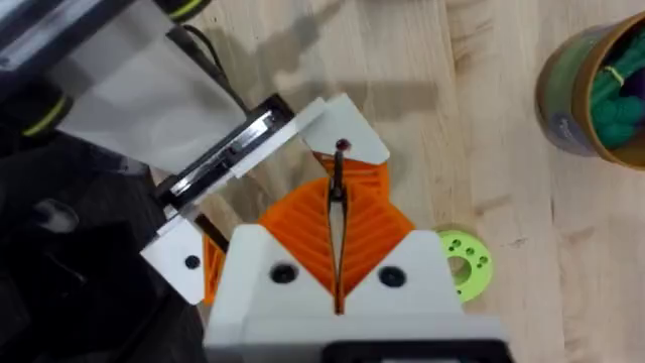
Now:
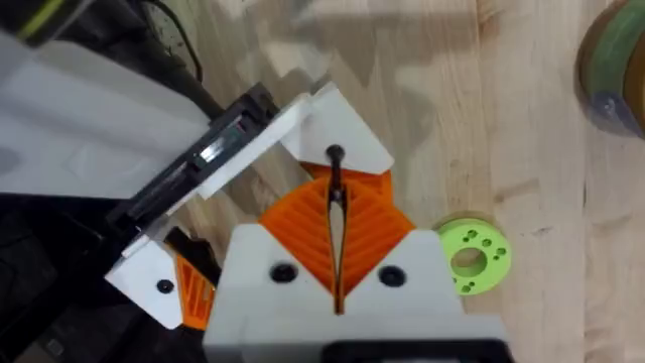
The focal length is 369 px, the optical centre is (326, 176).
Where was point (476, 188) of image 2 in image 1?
[458, 202]
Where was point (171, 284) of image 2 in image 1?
[198, 261]
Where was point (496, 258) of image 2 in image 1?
[479, 266]
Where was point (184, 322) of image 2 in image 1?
[205, 298]
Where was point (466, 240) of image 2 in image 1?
[451, 249]
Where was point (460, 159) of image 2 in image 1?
[443, 176]
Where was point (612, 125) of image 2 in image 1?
[570, 146]
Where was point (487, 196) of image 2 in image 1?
[468, 209]
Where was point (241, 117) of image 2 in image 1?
[270, 112]
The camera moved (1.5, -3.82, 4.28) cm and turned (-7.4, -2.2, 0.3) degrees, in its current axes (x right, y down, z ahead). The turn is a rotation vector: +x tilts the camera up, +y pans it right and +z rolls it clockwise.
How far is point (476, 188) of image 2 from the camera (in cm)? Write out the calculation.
Match in image 1: (458, 202)
Lens distortion: small
Corrected for the turn = (458, 202) rotated by (7.4, 2.2, -0.3) degrees = (474, 154)
Disparity in y = 154 - 188 = -34 px
Pixels from centre = 154 - 176 = -22 px
Depth = (focal length * move down - pixels from centre * move ahead) / disparity = (369 * (-3.82) - (-22) * 4.28) / (-34) = (-1409.58 - (-94.16)) / (-34) = -1315.42 / (-34) = 38.7 cm
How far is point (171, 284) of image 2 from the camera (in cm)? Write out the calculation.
Match in image 1: (198, 261)
Lens distortion: small
Corrected for the turn = (198, 261) rotated by (7.4, 2.2, -0.3) degrees = (216, 212)
Disparity in y = 212 - 284 = -72 px
Pixels from centre = 212 - 176 = 36 px
Depth = (focal length * move down - pixels from centre * move ahead) / disparity = (369 * (-3.82) - 36 * 4.28) / (-72) = (-1409.58 - 154.08) / (-72) = -1563.66 / (-72) = 21.7 cm
